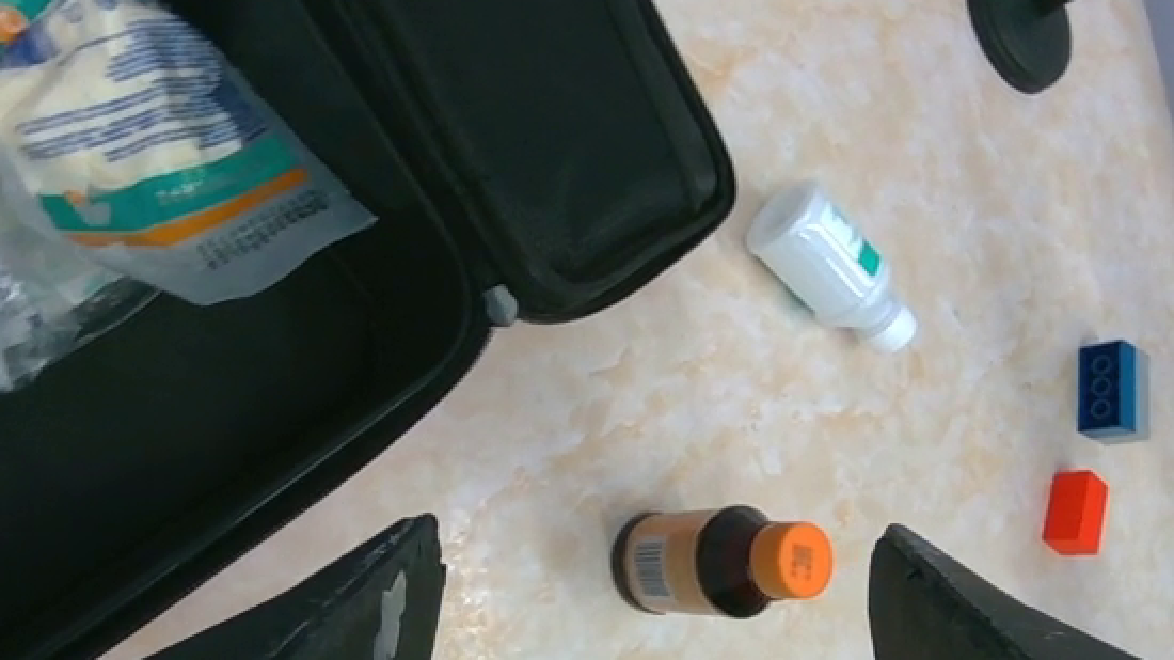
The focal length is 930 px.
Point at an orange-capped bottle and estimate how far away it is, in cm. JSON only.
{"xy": [703, 562], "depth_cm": 35.8}
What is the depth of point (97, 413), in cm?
29.4
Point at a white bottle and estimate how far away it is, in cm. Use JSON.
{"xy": [803, 238], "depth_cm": 45.0}
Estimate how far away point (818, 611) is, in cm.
47.6
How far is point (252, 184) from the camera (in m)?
0.300
